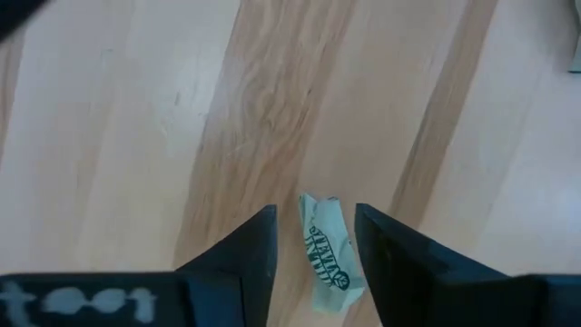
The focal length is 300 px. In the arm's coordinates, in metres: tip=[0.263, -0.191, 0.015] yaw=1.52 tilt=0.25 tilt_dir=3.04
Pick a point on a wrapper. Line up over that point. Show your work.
Wrapper: at (328, 254)
Where the gripper would land: (315, 206)
Offset right in the picture ≈ 0.006 m
Offset up in the picture ≈ -0.021 m
Picture right, in the arm's axes = (cos(yaw), sin(yaw)) = (cos(1.52), sin(1.52)) = (0.051, 0.999)
Picture up, in the arm's axes = (-sin(yaw), cos(yaw)) = (-0.999, 0.051)
Move = offset right · picture right + offset up · picture up = 0.006 · (0.051, 0.999) + (-0.021) · (-0.999, 0.051) = (0.021, 0.005) m
Goal = tip + move = (0.263, -0.191) + (0.021, 0.005) = (0.284, -0.186) m
Length of the move = √(0.021² + 0.005²) = 0.022 m
Lined up to begin with (within 0.02 m)? 0.022 ≥ 0.02, so no
